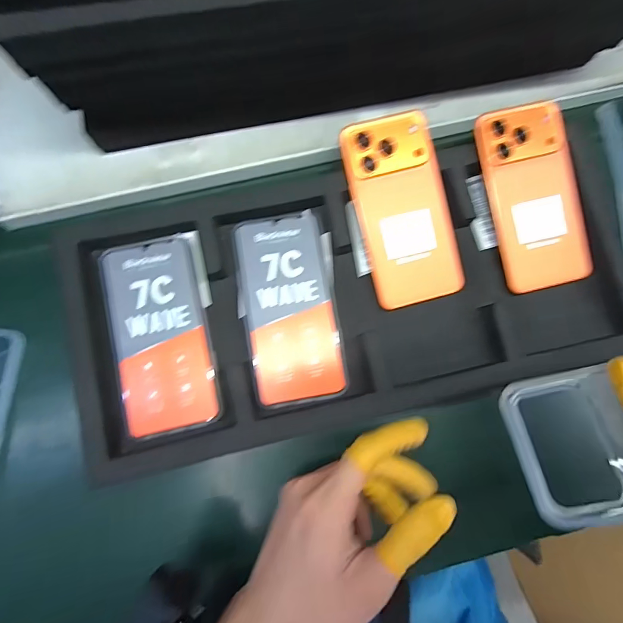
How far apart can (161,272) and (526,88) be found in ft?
1.273

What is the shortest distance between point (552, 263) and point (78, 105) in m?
0.421

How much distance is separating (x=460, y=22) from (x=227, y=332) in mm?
340

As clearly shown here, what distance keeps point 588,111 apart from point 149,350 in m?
0.440

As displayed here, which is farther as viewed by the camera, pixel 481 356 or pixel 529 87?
pixel 529 87

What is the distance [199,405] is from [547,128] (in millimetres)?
390

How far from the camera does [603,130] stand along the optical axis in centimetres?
33.5

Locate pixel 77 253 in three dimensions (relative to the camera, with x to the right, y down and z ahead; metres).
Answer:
(-0.198, -0.049, 0.326)

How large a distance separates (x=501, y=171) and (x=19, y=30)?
0.366 meters

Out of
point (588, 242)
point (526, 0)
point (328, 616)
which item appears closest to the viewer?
point (328, 616)

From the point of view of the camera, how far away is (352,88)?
0.400 metres

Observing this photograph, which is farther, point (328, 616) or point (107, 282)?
point (107, 282)

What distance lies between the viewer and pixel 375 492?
26.5cm

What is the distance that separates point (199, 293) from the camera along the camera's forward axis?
33.9 centimetres

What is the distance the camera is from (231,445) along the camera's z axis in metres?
0.305

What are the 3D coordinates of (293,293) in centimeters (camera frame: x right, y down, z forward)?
(-1.6, -1.6, 33.5)

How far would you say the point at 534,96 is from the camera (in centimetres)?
36.5

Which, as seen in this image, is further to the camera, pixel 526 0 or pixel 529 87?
pixel 529 87

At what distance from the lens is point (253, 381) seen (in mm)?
320

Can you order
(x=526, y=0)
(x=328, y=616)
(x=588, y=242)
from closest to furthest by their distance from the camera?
(x=328, y=616), (x=526, y=0), (x=588, y=242)

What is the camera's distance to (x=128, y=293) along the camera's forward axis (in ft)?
1.086

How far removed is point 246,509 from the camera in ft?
1.107

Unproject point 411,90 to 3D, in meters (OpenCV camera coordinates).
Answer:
(0.102, -0.227, 0.391)
